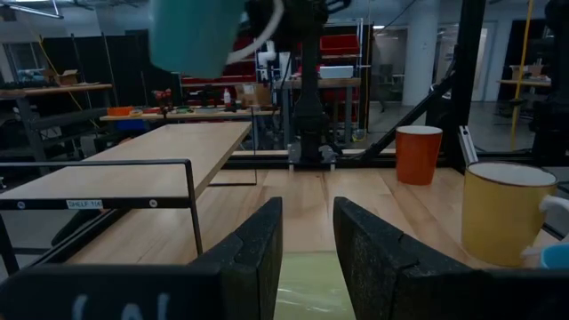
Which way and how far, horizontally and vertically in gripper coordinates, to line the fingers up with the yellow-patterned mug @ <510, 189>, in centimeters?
25.3 to the right and 8.9 down
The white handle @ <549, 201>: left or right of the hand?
right
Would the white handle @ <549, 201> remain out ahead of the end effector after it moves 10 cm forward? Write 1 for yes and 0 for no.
1
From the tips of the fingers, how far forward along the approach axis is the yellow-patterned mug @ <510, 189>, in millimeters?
209
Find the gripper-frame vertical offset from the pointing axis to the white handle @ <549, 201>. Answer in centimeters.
9.7 down
